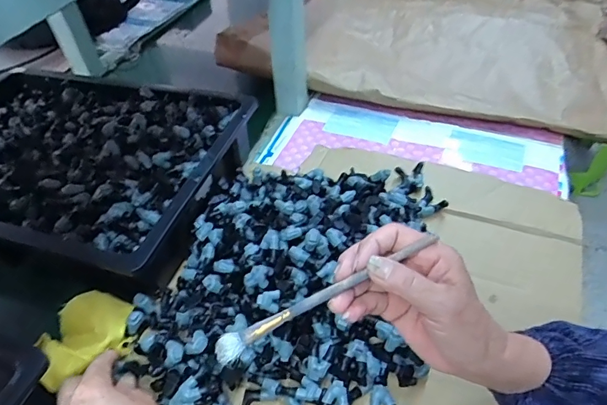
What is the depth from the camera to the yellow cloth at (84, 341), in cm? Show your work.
Opposite edges: (42, 385), (131, 305)
Physical span across the view ~ 12.3 cm
Span in pixels = sqrt((131 - 42)**2 + (385 - 305)**2) = 120 px
Focal length ~ 420 px
Depth = focal length * physical span / span in pixels = 420 * 12.3 / 120 = 43.0 cm
